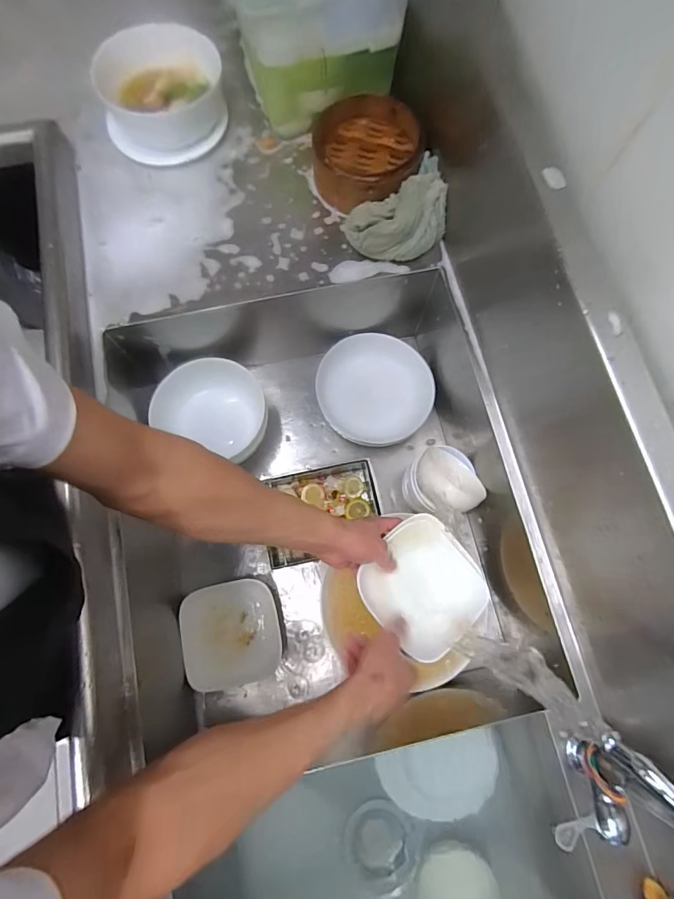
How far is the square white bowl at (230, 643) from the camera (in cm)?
67.6
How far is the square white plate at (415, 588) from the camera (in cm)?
57.3
